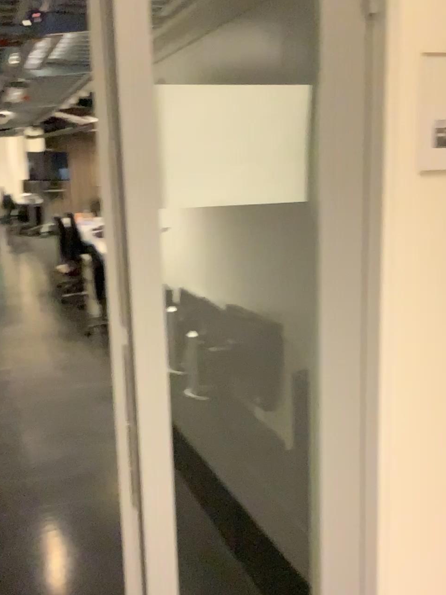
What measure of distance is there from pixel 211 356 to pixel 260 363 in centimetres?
27

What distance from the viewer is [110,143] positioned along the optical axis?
4.33ft

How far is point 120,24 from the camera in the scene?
50.1 inches

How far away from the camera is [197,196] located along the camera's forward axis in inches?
54.5

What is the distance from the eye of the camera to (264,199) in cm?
141

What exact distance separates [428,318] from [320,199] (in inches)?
13.0

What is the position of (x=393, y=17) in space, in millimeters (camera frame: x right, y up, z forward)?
(309, 505, 1377)

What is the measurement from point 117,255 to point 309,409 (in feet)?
1.67

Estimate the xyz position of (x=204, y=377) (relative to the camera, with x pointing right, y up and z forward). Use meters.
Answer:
(-0.07, -0.32, 2.99)

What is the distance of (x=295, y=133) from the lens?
4.60 feet

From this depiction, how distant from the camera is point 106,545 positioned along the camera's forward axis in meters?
3.02

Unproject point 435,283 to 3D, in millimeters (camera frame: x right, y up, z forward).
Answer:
(426, 28, 1504)

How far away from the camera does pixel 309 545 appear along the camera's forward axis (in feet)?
5.03

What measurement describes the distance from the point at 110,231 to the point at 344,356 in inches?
21.1

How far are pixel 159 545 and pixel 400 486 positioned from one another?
1.71ft

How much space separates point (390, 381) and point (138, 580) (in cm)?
64

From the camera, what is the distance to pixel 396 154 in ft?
4.67

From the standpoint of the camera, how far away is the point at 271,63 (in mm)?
2915
